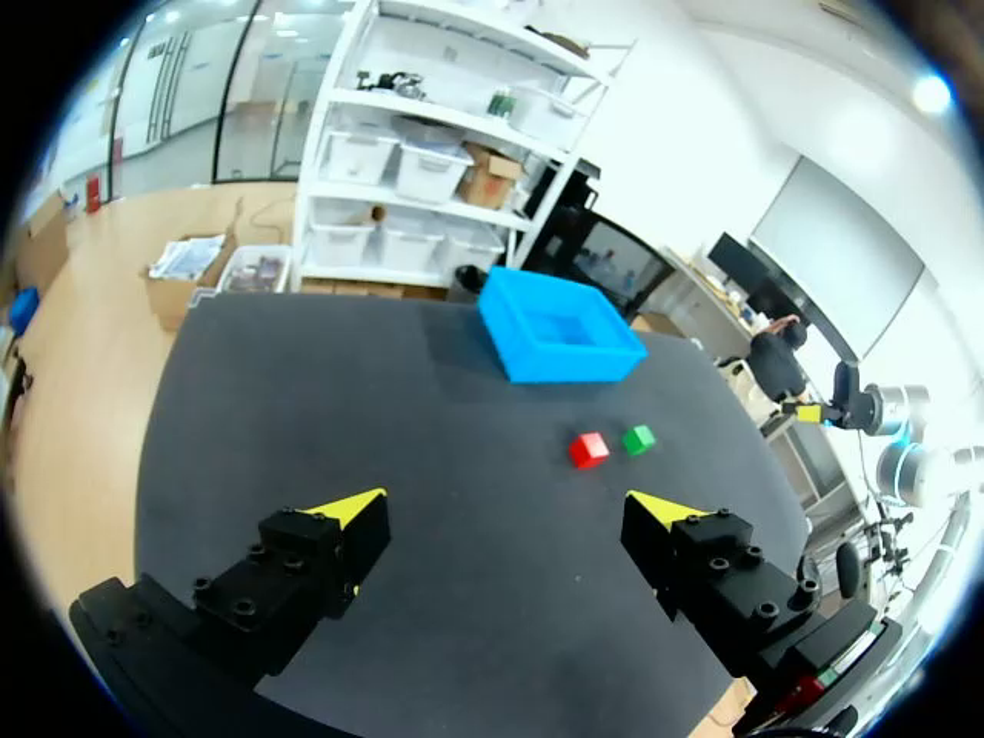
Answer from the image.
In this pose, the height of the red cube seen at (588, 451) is 29 mm.
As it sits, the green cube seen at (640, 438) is 29 mm tall.
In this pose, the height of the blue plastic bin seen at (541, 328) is 70 mm.
